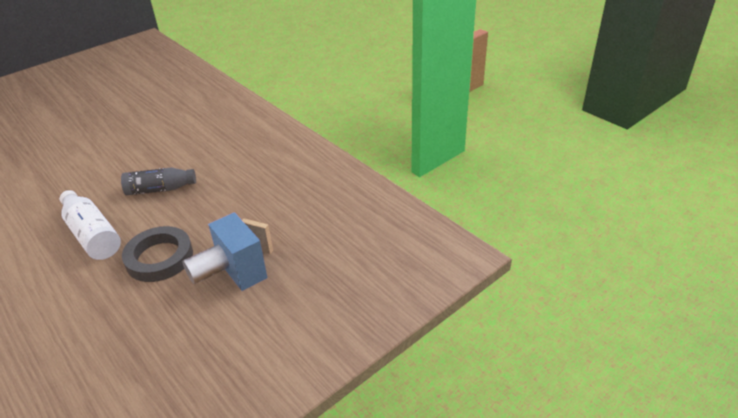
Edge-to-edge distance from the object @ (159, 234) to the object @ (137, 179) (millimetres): 123
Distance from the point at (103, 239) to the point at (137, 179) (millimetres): 171
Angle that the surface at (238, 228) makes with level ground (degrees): 0
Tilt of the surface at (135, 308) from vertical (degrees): 90
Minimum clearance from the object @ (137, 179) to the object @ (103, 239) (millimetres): 61
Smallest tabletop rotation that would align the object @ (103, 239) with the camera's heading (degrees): 38
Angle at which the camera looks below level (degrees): 40
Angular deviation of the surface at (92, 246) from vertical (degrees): 1
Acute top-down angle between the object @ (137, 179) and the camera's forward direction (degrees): 84
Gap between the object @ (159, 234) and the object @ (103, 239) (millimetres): 16
